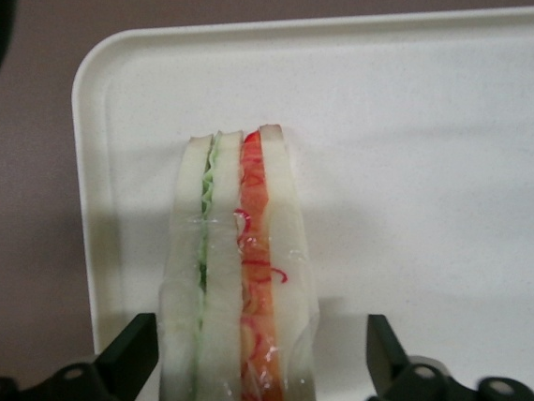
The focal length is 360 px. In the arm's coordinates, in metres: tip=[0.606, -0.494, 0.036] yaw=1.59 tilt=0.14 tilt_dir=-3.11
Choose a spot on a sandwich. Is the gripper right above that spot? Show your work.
Sandwich: at (238, 293)
Going straight down, the gripper lands at: (265, 319)
Gap right in the image ≈ -0.006 m
Gap up in the image ≈ 0.023 m
Image right, in the arm's axes = (cos(yaw), sin(yaw)) = (cos(1.59), sin(1.59)) = (-0.019, 1.000)
Image up, in the arm's axes = (-sin(yaw), cos(yaw)) = (-1.000, -0.019)
Move = gap right · image right + gap up · image up = -0.006 · (-0.019, 1.000) + 0.023 · (-1.000, -0.019) = (-0.023, -0.006) m
Goal = tip + move = (0.606, -0.494) + (-0.023, -0.006) = (0.583, -0.500) m
Length of the move = √((-0.023)² + (-0.006)²) = 0.024 m
Lined up (within 0.02 m)? 0.024 ≥ 0.02, so no
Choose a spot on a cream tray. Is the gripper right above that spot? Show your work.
Cream tray: at (439, 161)
Going straight down, the gripper lands at: (265, 319)
Gap right in the image ≈ 0.090 m
Gap up in the image ≈ 0.072 m
Image right, in the arm's axes = (cos(yaw), sin(yaw)) = (cos(1.59), sin(1.59)) = (-0.019, 1.000)
Image up, in the arm's axes = (-sin(yaw), cos(yaw)) = (-1.000, -0.019)
Move = gap right · image right + gap up · image up = 0.090 · (-0.019, 1.000) + 0.072 · (-1.000, -0.019) = (-0.074, 0.089) m
Goal = tip + move = (0.606, -0.494) + (-0.074, 0.089) = (0.532, -0.405) m
Length of the move = √((-0.074)² + 0.089²) = 0.116 m
Lined up (within 0.02 m)? 0.116 ≥ 0.02, so no
